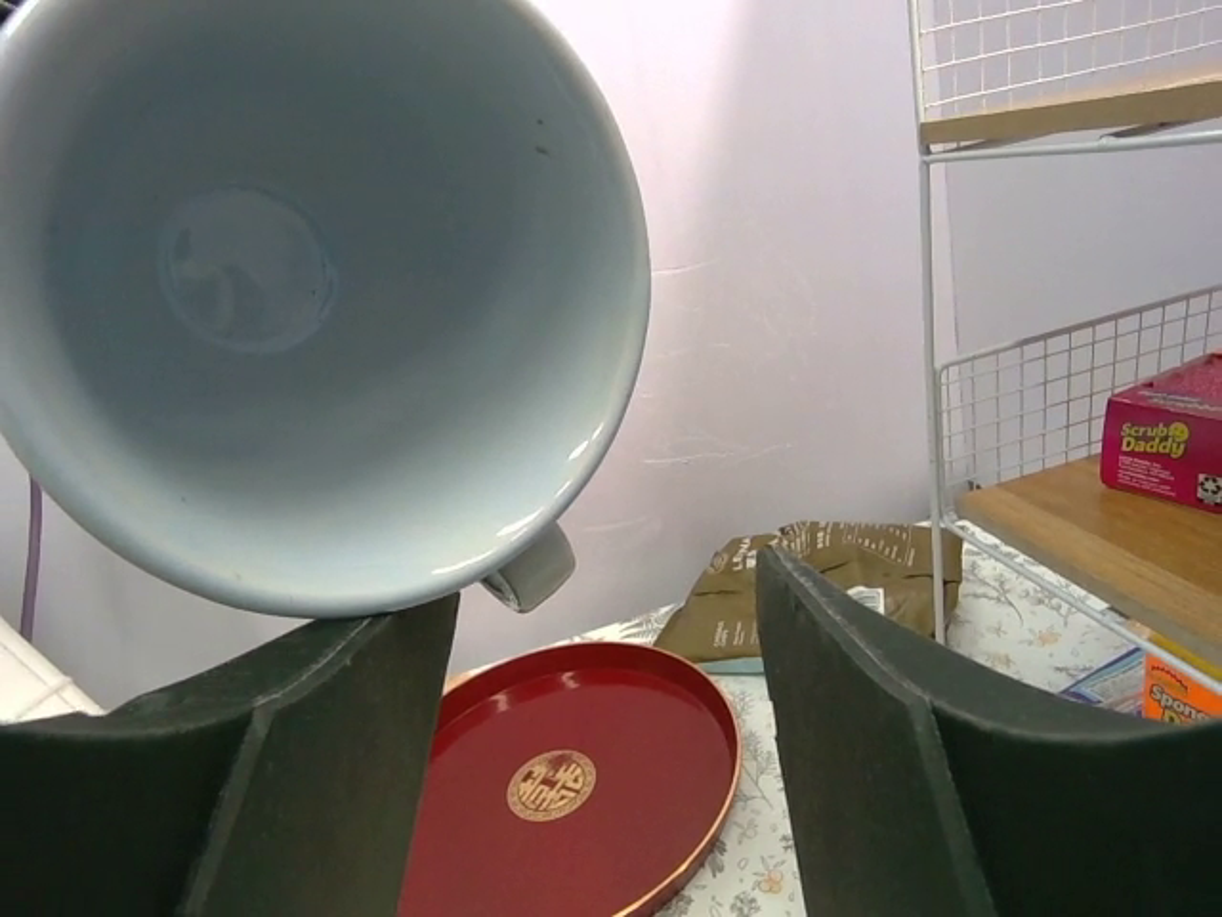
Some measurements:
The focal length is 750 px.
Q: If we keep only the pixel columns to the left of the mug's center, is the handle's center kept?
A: no
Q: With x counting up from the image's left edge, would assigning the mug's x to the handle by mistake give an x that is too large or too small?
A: too small
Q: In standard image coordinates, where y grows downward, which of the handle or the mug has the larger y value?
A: the handle
